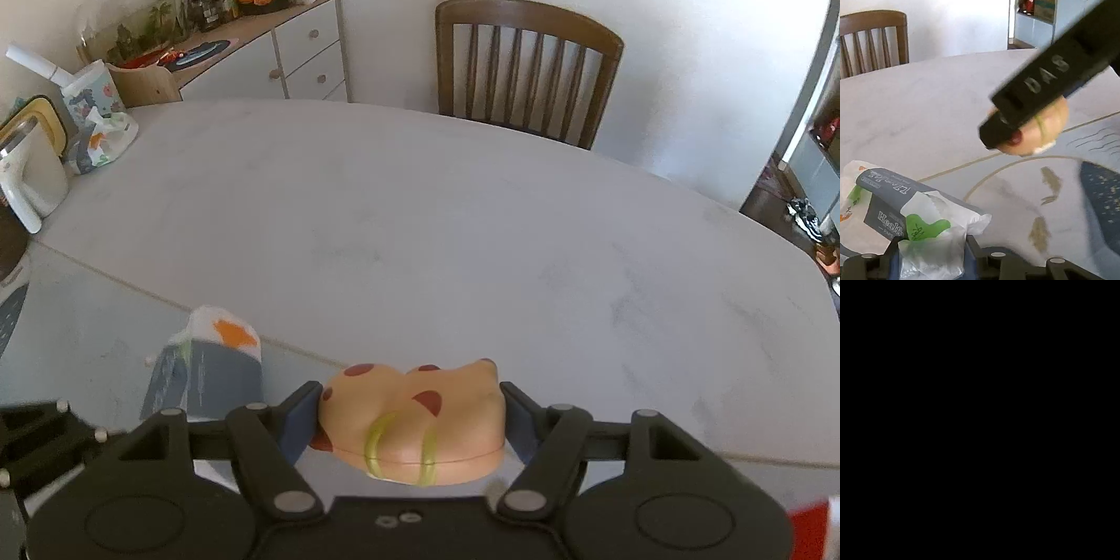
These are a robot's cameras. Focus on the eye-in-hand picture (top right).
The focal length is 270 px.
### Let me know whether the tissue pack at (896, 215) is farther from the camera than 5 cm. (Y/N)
Y

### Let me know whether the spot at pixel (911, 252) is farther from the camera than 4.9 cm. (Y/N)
Y

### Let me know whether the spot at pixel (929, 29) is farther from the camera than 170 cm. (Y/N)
N

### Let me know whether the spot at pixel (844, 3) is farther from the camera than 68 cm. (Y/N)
Y

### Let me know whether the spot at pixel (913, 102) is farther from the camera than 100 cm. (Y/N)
N

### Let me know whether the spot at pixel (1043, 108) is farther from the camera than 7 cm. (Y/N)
Y

